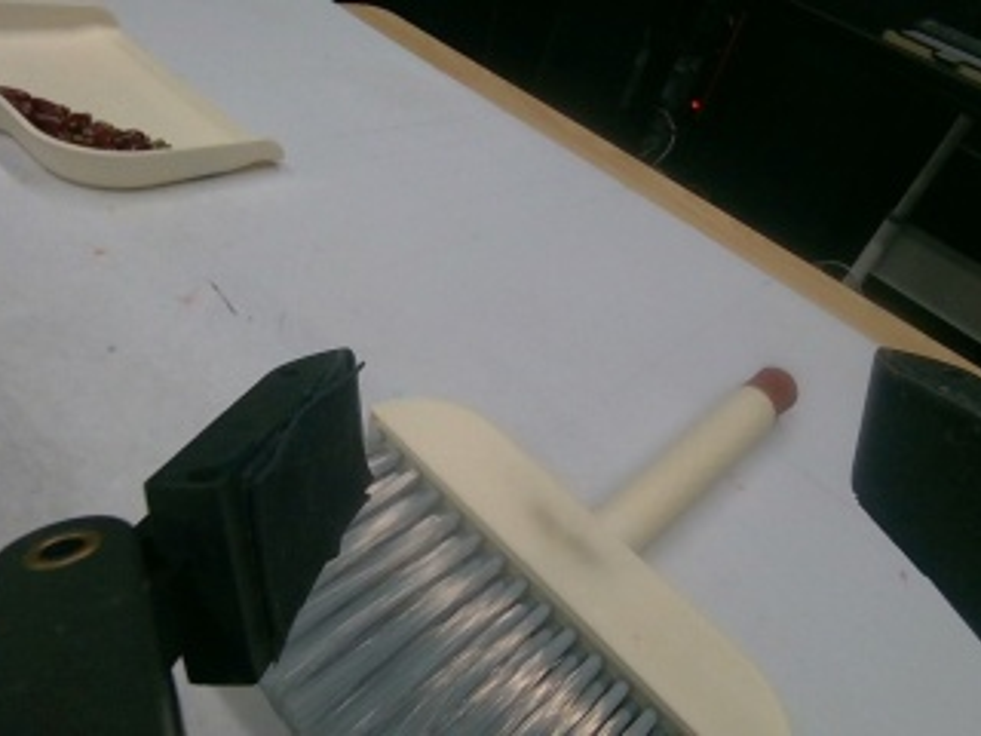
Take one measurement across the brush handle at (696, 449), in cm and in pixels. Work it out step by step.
Real span: about 2.0 cm
Edges: (684, 436), (719, 474)
Span in pixels = sqrt((719 - 684)^2 + (474 - 436)^2) = 52 px
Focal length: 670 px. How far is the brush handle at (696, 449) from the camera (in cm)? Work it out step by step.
Depth = focal length * real span / span in pixels = 670 * 2.0 / 52 = 25.8 cm
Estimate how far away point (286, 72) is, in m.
0.44
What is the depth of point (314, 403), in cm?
8.3
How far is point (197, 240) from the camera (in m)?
0.29
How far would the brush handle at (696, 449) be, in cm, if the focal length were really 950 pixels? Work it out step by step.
Depth = focal length * real span / span in pixels = 950 * 2.0 / 52 = 36.5 cm
